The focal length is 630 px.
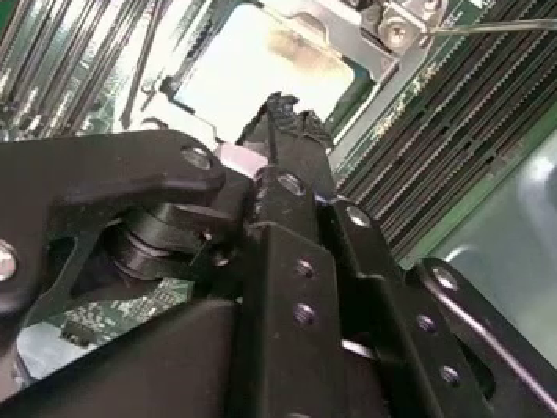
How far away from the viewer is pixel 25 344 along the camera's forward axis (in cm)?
28.2

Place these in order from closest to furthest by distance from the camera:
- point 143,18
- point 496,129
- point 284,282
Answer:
point 284,282, point 143,18, point 496,129

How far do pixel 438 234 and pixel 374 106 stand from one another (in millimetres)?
59

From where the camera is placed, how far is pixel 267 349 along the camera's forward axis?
74 mm

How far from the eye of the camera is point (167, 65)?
0.192 meters

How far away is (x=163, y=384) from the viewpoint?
0.070 m

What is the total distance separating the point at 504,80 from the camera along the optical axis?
7.85 inches

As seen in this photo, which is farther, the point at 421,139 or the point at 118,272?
the point at 421,139

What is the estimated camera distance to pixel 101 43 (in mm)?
189

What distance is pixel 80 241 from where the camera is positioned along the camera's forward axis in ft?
0.308

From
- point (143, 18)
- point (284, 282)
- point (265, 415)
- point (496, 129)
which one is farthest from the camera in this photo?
point (496, 129)

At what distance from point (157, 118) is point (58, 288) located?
4.52 inches

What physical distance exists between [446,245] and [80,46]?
0.478 ft

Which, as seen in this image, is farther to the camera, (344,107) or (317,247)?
(344,107)

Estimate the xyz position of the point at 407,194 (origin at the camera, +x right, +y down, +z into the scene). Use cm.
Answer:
(4.5, -0.5, 22.3)

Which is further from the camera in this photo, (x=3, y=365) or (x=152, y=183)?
(x=152, y=183)

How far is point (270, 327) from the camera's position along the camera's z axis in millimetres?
78

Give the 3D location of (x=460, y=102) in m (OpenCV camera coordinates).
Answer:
(0.058, -0.034, 0.203)

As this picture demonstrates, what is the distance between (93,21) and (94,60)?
0.042 ft

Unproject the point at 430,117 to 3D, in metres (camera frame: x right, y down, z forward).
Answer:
(0.050, -0.030, 0.206)

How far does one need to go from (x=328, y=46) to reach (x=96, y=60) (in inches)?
2.86

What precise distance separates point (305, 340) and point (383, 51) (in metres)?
0.129

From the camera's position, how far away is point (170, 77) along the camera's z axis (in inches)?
7.61
